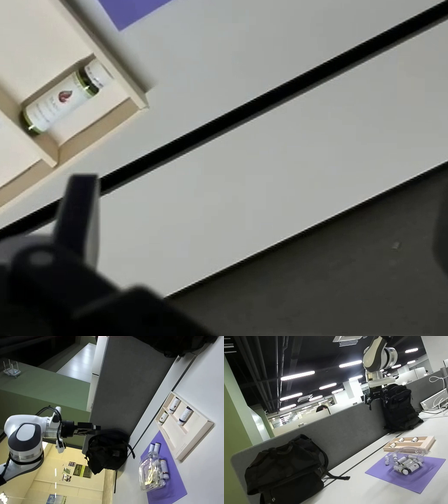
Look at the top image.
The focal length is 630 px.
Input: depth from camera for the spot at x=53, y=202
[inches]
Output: Maybe 21.6 inches.
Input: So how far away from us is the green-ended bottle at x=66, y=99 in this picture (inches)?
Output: Close to 18.4 inches.
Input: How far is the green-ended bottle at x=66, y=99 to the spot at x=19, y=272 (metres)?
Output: Around 0.374 metres.
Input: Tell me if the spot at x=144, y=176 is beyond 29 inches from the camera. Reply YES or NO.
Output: NO
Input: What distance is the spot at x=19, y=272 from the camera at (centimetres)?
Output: 10.9 centimetres or so.
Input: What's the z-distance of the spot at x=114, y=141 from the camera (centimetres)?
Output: Its depth is about 52.7 centimetres.
